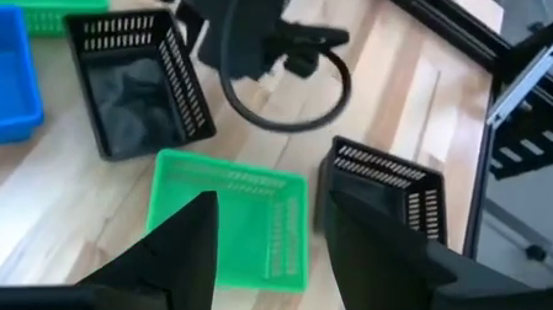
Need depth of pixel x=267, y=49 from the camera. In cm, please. 32.6 cm
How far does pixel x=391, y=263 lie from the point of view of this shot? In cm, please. 7.1 cm
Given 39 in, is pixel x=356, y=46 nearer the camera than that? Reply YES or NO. YES
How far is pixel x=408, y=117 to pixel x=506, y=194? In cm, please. 154.0 cm
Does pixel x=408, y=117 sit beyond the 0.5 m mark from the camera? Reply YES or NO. YES
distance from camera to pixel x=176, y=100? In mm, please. 441 mm
